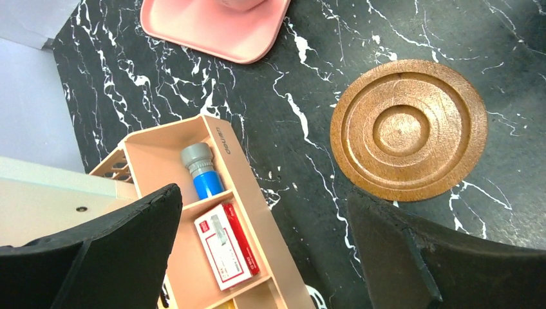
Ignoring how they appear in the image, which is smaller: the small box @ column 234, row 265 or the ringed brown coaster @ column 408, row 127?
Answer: small box
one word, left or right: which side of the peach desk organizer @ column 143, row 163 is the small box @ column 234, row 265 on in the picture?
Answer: right
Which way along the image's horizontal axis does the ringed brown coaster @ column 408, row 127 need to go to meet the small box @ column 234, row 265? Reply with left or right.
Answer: left
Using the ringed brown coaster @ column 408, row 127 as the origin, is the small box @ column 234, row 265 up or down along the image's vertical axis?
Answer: down
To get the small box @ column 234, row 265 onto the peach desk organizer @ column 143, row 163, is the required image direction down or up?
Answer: up
